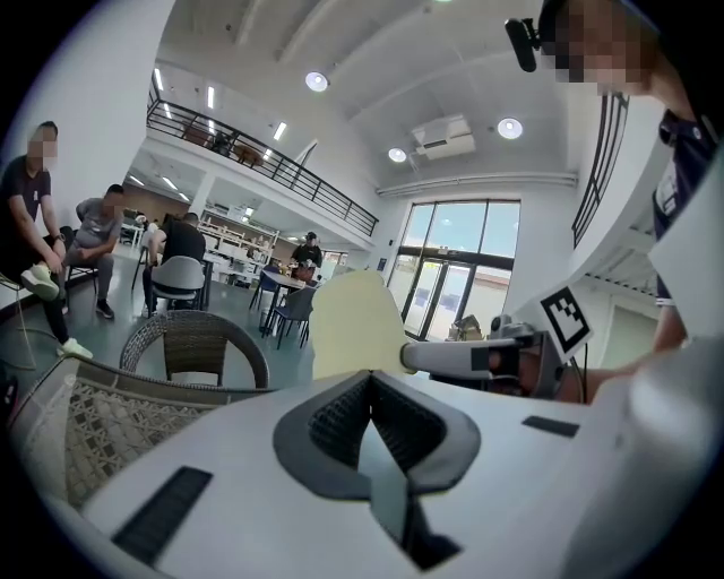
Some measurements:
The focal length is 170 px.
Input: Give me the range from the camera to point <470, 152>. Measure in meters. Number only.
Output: 3.24
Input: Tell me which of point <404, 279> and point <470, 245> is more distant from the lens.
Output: point <404, 279>
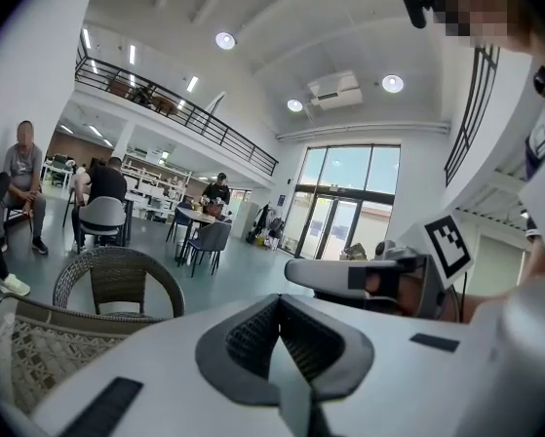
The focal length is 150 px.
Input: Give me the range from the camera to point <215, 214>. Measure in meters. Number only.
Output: 2.11
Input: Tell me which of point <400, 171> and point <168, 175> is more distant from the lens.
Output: point <168, 175>
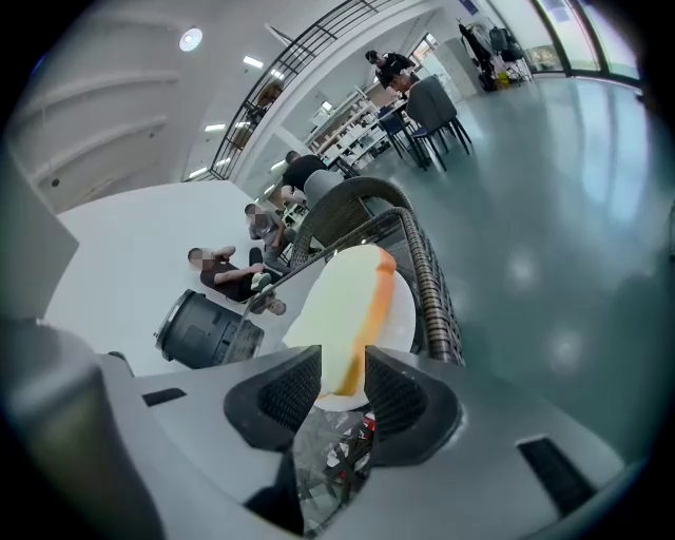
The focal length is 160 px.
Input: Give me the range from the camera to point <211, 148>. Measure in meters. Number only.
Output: 3.32
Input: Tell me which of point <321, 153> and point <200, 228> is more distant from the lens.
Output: point <321, 153>
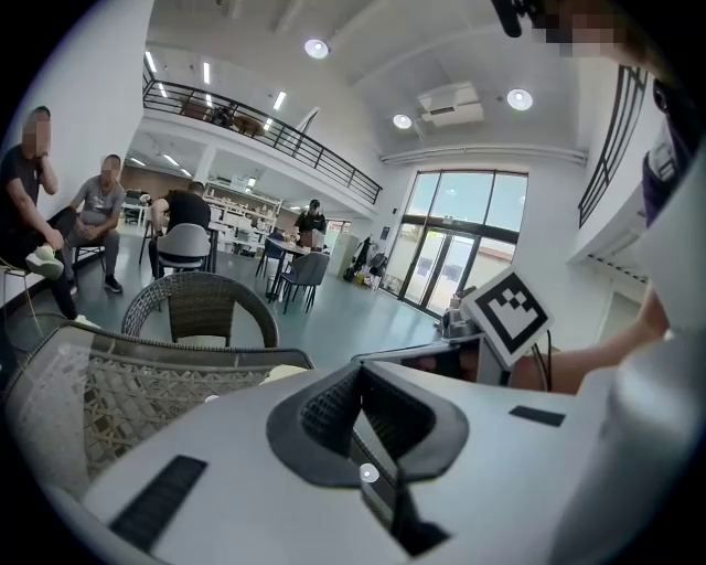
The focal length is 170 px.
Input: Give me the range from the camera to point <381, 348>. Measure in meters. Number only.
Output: 1.88
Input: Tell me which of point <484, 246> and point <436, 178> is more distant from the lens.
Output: point <436, 178>
